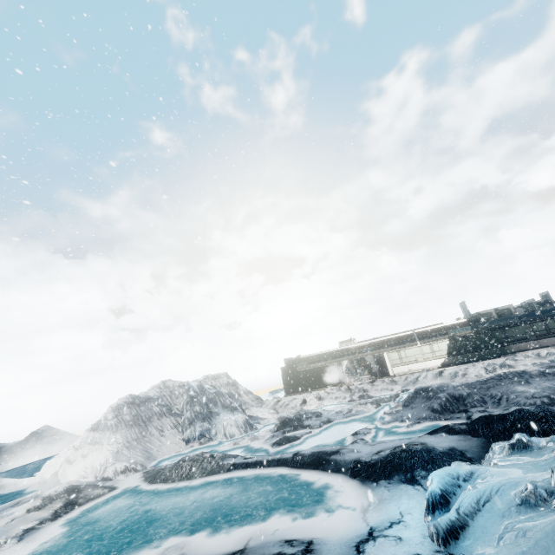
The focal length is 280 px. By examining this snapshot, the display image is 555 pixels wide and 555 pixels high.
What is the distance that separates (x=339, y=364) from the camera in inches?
1398

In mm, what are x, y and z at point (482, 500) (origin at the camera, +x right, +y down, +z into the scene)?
(4888, 5322, 6613)

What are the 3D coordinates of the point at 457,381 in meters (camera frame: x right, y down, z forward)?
(16.49, 9.50, 25.44)

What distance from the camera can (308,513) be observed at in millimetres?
9398

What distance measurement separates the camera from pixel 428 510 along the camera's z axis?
717 cm

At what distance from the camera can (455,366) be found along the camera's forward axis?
3053cm

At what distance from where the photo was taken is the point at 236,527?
9500 millimetres

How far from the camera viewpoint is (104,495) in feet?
50.2

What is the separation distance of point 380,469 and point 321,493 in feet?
8.00

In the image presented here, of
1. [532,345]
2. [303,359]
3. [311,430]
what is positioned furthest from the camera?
[303,359]

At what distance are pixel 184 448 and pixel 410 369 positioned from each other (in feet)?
82.9

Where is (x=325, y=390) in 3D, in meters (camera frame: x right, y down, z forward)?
(5.99, 14.08, 34.53)

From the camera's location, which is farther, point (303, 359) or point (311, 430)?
point (303, 359)

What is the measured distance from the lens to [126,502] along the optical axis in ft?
47.0

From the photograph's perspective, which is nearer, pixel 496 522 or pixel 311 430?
pixel 496 522

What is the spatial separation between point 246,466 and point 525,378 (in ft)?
56.2

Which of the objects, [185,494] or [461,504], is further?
[185,494]

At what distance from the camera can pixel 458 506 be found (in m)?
6.73

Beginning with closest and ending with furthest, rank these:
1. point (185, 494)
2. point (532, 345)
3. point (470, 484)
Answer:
point (470, 484) → point (185, 494) → point (532, 345)

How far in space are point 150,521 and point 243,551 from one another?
21.4 ft

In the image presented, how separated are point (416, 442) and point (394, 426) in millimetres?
6082

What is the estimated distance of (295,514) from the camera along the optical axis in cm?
950

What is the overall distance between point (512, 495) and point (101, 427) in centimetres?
2594
